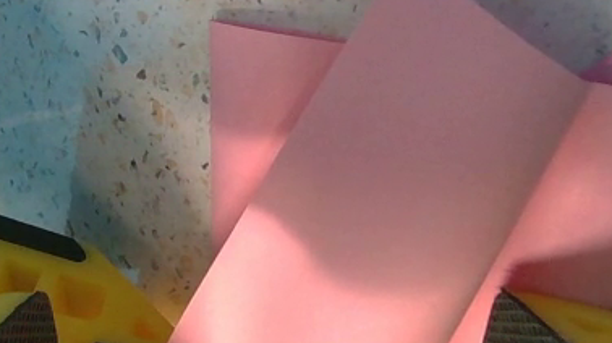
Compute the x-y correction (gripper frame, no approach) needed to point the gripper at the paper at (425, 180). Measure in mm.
right by 21 mm; up by 21 mm
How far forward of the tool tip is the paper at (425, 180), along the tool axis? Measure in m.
0.006 m
